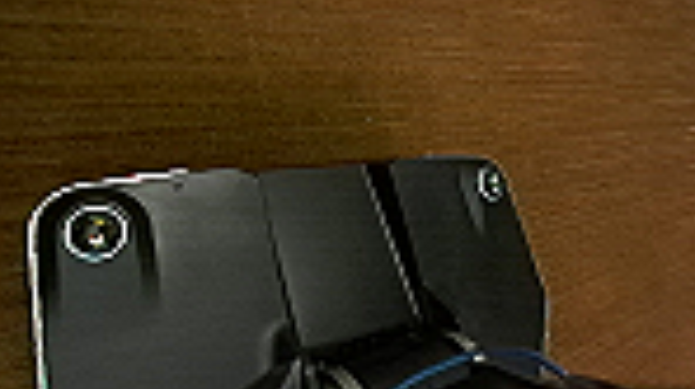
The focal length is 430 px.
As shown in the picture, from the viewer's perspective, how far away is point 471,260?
626mm

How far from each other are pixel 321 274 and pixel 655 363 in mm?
1090

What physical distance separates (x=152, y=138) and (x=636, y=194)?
4.246ft

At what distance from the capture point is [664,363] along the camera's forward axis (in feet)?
3.742

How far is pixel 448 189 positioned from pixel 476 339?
0.725 feet

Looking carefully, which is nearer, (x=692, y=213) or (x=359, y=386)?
(x=359, y=386)

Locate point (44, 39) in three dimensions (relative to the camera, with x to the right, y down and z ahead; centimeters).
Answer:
(-52.2, -26.7, 75.9)

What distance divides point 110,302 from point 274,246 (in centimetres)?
18.8

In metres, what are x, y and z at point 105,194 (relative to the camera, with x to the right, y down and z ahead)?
(-0.248, 0.000, 0.448)

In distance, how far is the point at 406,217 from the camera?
0.596 meters

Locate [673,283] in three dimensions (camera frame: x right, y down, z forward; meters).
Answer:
(0.885, 0.242, 1.123)

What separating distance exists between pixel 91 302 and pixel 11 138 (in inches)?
16.78

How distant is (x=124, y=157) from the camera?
747 millimetres

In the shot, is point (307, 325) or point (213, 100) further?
point (213, 100)

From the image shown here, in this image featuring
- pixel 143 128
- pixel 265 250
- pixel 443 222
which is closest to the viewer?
pixel 265 250

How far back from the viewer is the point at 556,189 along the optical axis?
1.019 metres

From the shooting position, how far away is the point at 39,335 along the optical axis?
15.65 inches

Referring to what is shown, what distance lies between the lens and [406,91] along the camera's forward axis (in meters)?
0.896

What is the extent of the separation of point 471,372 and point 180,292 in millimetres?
318

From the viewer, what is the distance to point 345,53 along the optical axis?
0.893 metres

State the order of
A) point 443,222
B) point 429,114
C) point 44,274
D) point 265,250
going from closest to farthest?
1. point 44,274
2. point 265,250
3. point 443,222
4. point 429,114

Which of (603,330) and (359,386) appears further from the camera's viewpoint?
(603,330)

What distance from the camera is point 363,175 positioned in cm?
65.6
